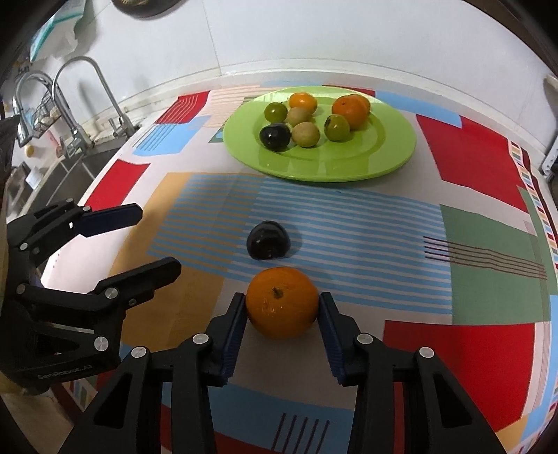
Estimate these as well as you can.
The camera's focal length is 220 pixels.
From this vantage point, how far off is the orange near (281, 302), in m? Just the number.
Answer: 0.100
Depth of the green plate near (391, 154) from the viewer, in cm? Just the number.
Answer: 17.3
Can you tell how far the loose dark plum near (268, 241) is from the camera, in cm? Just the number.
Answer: 13.3
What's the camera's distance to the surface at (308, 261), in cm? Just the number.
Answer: 14.6
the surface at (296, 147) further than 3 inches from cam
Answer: yep
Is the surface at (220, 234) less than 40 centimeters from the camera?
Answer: yep
